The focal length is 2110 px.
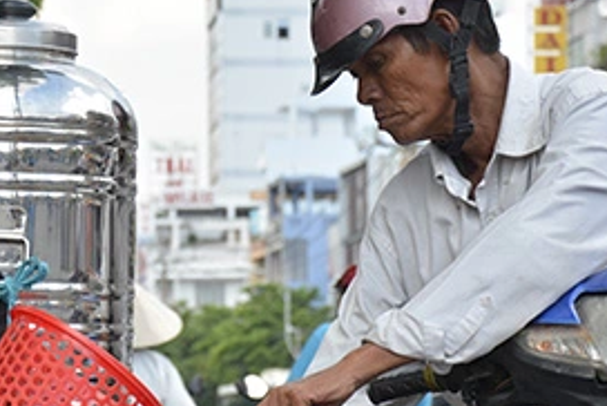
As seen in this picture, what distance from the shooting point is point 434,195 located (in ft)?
11.3

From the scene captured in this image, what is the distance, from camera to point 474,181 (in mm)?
3450

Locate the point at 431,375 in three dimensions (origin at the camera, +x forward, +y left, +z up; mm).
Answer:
(2924, -177, -239)

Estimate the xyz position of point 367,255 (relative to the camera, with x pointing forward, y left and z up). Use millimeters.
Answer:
(3478, -105, -86)

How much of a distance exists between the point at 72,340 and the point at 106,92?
0.96 m

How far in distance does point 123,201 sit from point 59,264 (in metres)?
0.24

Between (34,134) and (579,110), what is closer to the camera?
(579,110)

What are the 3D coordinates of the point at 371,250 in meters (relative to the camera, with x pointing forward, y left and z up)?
(3.47, -0.11, -0.08)

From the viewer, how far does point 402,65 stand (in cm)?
324

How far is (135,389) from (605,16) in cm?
7488

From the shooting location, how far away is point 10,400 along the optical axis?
117 inches

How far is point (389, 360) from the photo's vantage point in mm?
2985

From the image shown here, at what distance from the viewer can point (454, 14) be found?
3267 millimetres

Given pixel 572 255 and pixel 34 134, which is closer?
pixel 572 255

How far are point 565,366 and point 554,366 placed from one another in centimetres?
2

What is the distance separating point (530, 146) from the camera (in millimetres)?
3297

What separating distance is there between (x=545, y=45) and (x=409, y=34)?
70633 millimetres

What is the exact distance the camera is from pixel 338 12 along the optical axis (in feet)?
10.6

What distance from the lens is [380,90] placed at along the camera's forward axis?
3.26 m

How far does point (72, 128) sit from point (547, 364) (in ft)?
4.42

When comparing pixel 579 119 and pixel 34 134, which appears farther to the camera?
pixel 34 134
